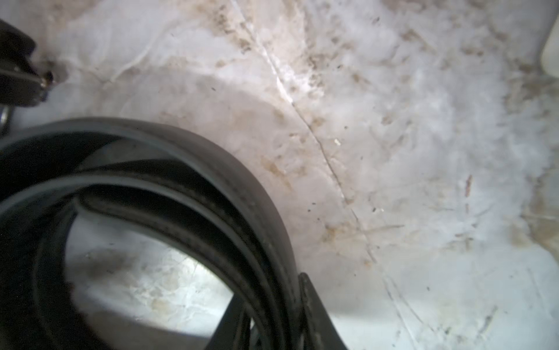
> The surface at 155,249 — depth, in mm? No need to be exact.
About 96 millimetres
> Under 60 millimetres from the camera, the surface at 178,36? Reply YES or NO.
NO
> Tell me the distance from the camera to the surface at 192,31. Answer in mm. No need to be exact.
About 81 millimetres
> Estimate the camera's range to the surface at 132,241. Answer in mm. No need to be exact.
About 96 millimetres
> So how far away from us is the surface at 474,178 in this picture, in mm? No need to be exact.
About 88 millimetres
